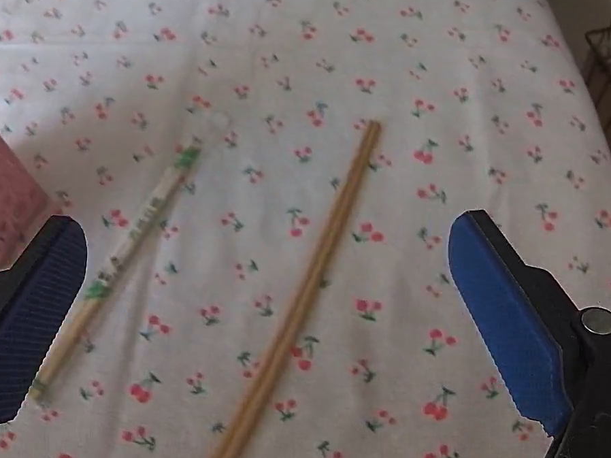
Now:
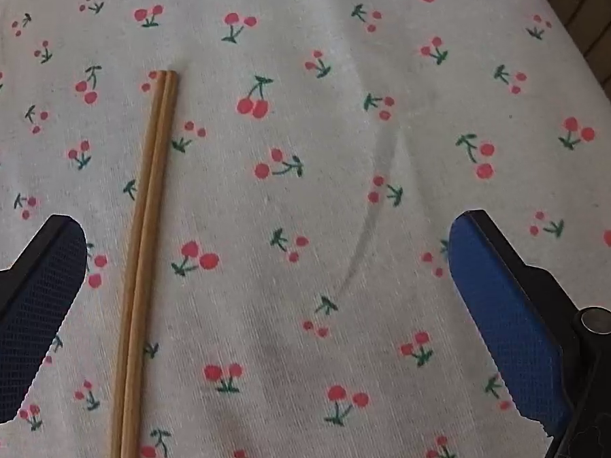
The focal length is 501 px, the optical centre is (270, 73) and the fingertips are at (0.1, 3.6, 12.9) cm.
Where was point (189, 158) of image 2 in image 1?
[378, 175]
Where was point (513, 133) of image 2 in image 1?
[570, 210]
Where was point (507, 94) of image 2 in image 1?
[571, 188]
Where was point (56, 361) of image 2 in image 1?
[249, 279]
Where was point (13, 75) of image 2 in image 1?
[258, 92]
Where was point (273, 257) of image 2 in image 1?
[418, 244]
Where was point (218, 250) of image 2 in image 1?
[384, 232]
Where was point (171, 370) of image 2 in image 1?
[334, 297]
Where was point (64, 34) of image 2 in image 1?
[302, 77]
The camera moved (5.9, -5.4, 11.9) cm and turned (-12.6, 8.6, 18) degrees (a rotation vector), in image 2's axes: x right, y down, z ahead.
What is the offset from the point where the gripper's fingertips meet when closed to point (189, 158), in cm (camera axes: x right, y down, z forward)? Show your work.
Same point in image 1: (378, 175)
Lens distortion: too large to triangulate
Depth by eye ~ 19.2 cm
Right of the camera = (x - centre x) * depth / focal length = (189 - 270) * 19.2 / 501 = -3.1 cm
Down from the camera = (y - centre y) * depth / focal length = (158 - 73) * 19.2 / 501 = 3.3 cm
Offset = (right, down, depth) - fingertips = (-3.1, 3.3, 19.2) - (0.1, 3.6, 12.9) = (-3.2, -0.3, 6.3) cm
Would closing now pinch that exact spot? no
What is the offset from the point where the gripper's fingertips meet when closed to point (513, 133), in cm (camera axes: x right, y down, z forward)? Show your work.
Same point in image 1: (570, 210)
Lens distortion: significant, but it mostly cancels in the depth
With the camera's turn undone = (570, 210) rotated by (12.6, -8.6, -18) degrees = (481, 14)
Parallax in y = 14 - 133 = -119 px
Pixels from centre = 14 - 73 = -59 px
Depth = (focal length * move down - pixels from centre * move ahead) / parallax = (501 * (-5.4) - (-59) * 11.9) / (-119) = (-2705.4 - (-702.1)) / (-119) = -2003.3 / (-119) = 16.8 cm
Right of the camera ~ 8.9 cm
Down from the camera ~ 2.2 cm
Offset = (right, down, depth) - fingertips = (8.9, 2.2, 16.8) - (0.1, 3.6, 12.9) = (8.8, -1.4, 3.9) cm
Would closing now pinch that exact spot? no
